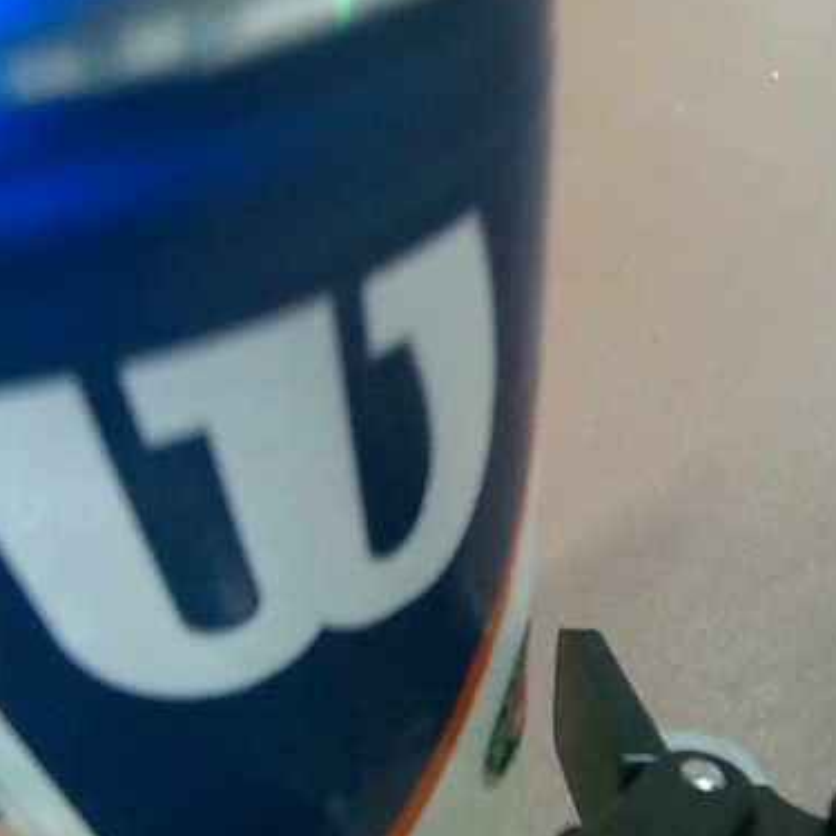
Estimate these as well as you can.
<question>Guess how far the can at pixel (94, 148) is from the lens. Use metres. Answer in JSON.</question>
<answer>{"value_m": 0.13}</answer>
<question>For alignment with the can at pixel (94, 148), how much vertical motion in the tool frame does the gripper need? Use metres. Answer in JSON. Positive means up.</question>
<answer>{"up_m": 0.10}</answer>
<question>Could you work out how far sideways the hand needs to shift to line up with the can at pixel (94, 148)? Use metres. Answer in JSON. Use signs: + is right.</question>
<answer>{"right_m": -0.03}</answer>
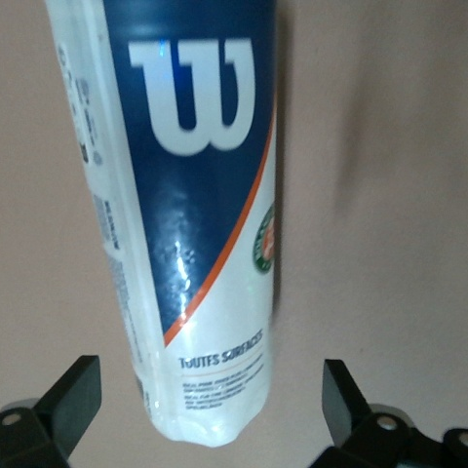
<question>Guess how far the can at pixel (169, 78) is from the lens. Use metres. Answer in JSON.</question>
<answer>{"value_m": 0.10}</answer>
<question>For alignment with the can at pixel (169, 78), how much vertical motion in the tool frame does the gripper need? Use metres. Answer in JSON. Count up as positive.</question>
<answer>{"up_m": 0.11}</answer>
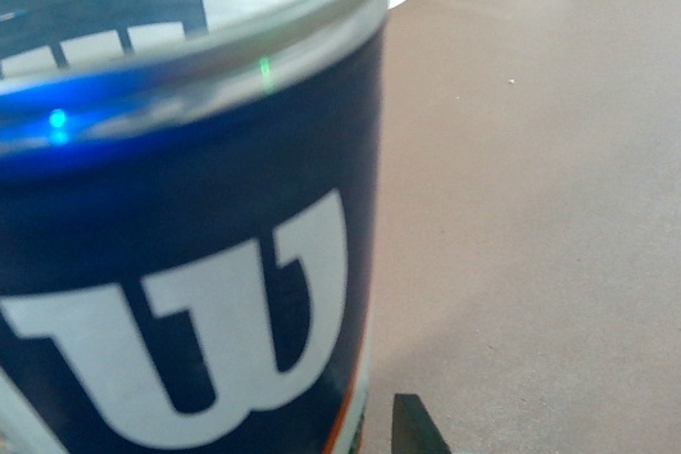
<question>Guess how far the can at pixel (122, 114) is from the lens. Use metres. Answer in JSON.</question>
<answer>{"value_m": 0.09}</answer>
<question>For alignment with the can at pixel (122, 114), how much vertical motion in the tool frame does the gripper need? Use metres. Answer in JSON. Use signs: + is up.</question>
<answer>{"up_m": 0.09}</answer>
